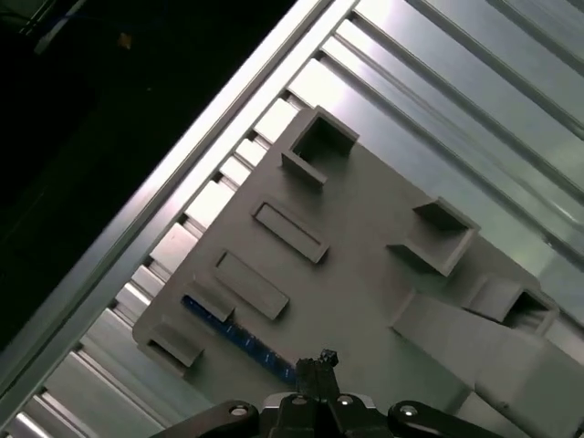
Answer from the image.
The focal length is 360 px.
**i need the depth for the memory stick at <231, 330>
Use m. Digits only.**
0.235

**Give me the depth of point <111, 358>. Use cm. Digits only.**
25.7

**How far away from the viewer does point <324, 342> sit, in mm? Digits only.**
253

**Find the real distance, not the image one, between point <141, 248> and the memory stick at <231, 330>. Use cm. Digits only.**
9.0

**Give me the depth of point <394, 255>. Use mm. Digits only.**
255

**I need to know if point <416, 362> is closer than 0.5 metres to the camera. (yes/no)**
yes

